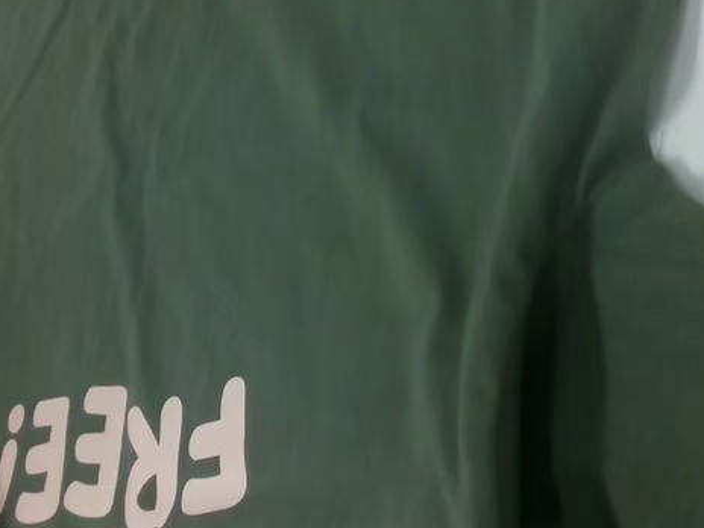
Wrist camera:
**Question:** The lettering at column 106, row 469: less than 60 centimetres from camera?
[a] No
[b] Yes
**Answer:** [b] Yes

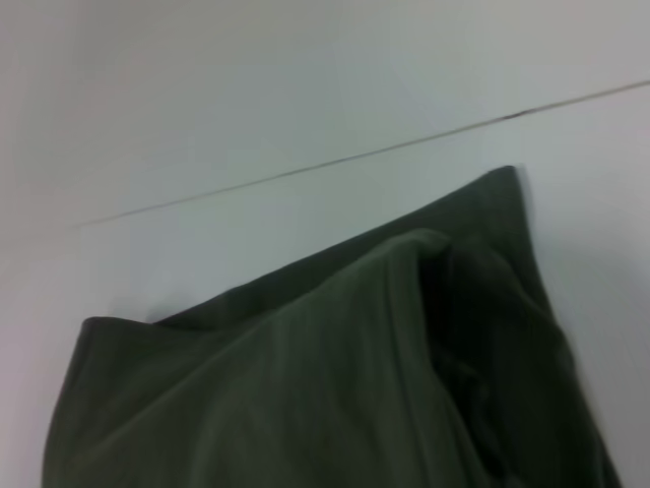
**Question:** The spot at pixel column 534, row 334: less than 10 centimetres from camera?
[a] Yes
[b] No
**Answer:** [b] No

